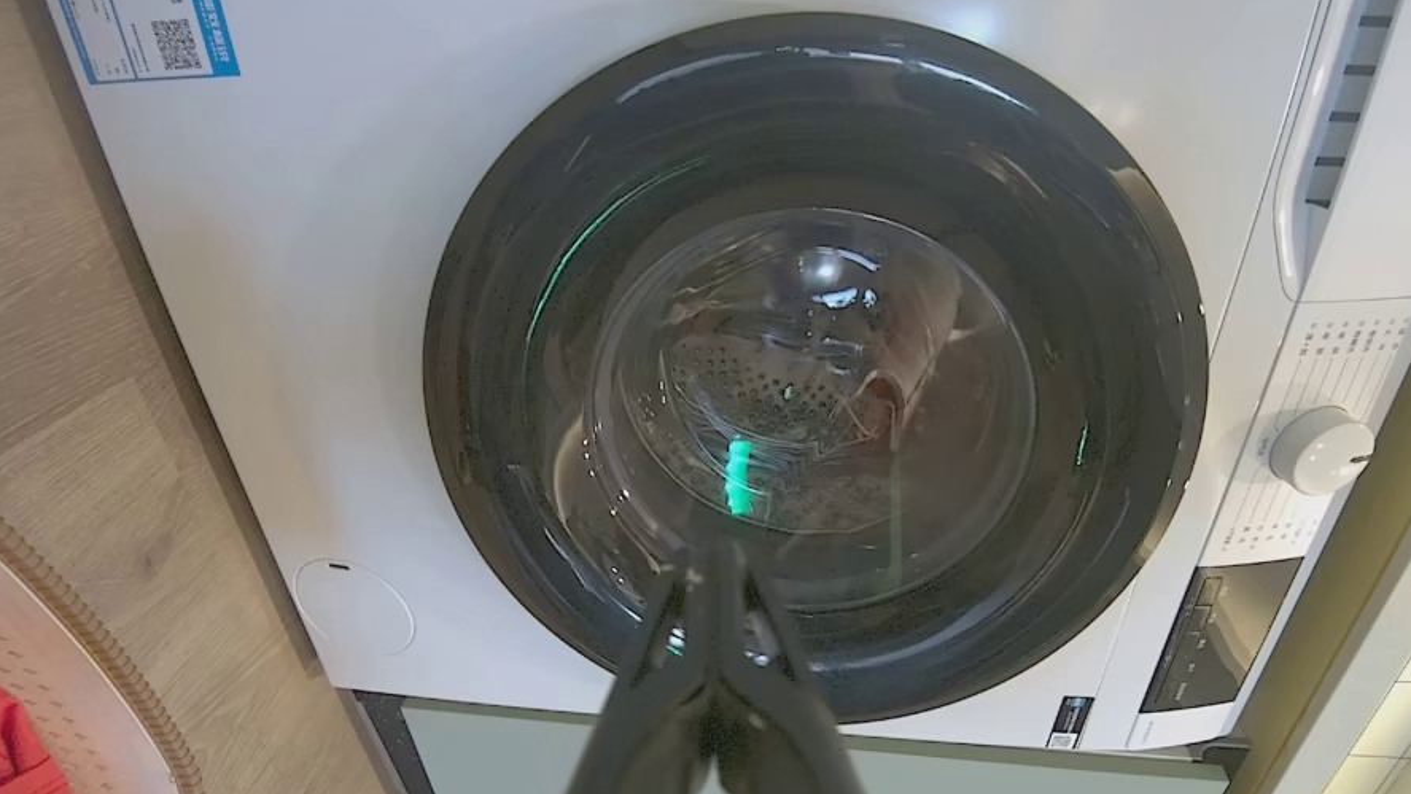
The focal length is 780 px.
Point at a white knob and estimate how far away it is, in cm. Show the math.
Position in the image: (1319, 455)
Edge pixels: (1295, 485), (1348, 415)
Size in pixels = sqrt((1348 - 1295)**2 + (485 - 415)**2) = 88 px
Actual size ~ 5.0 cm
Depth = focal length * actual size / size in pixels = 780 * 5.0 / 88 = 44.3 cm
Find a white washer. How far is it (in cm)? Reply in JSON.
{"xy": [323, 58], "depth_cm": 43.5}
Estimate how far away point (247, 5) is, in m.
0.427
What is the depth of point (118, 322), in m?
0.536
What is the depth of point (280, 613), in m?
0.714
